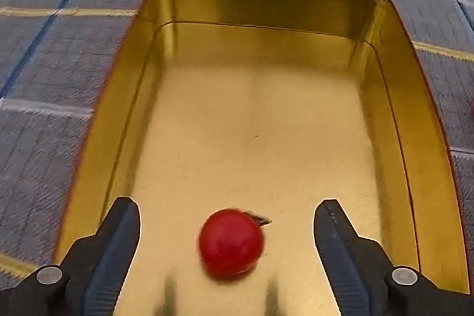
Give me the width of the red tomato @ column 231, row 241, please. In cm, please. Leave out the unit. 3.0
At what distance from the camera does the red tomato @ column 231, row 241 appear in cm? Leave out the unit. 15.2
